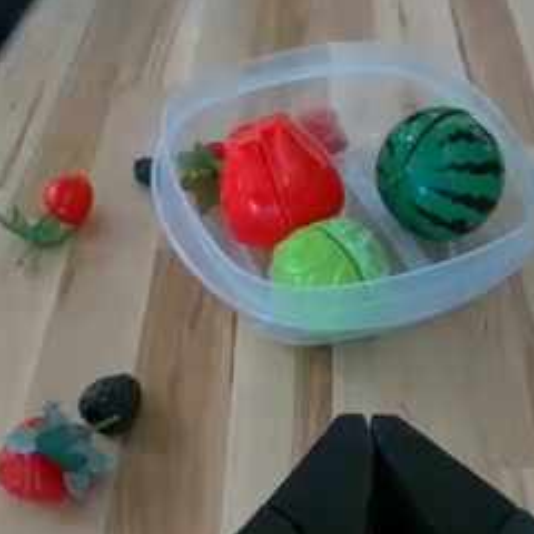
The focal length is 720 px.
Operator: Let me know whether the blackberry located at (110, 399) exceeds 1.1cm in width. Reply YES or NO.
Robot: YES
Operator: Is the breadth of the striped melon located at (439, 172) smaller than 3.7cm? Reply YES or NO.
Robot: NO
